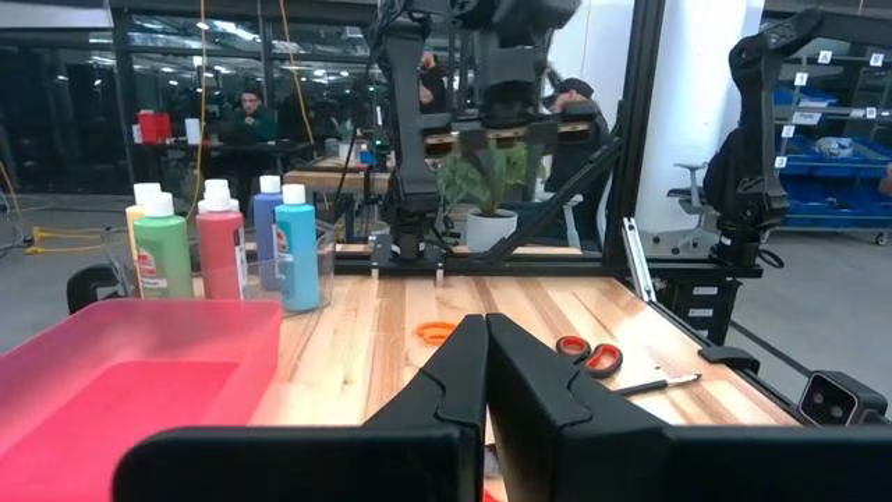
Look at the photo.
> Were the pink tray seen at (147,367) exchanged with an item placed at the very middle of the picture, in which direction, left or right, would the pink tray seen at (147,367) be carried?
right
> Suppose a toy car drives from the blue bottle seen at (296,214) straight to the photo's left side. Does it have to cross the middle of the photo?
no
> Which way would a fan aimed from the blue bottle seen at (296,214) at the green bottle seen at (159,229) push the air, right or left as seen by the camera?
left
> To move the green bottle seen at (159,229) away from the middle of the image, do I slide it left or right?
left
